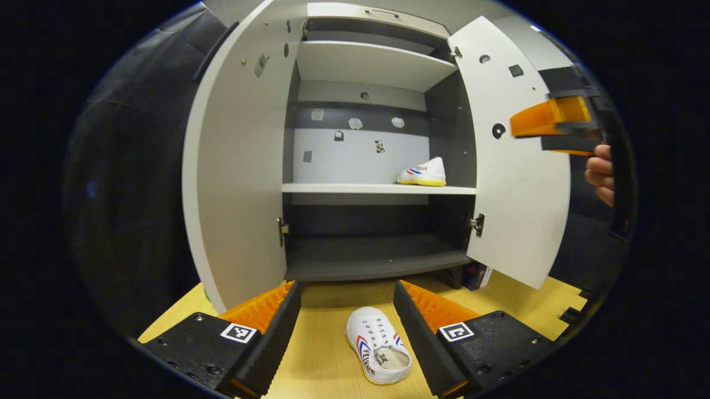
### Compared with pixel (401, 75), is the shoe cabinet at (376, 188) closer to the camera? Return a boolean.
True

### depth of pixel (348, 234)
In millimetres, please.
The camera sees pixel (348, 234) at a depth of 651 mm.

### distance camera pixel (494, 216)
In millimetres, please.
Looking through the camera, pixel (494, 216) is about 369 mm away.

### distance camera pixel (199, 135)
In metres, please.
Pixel (199, 135) is at a depth of 0.09 m.

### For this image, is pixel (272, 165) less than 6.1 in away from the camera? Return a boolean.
False

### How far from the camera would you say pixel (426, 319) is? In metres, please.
Pixel (426, 319) is at a depth of 0.09 m.

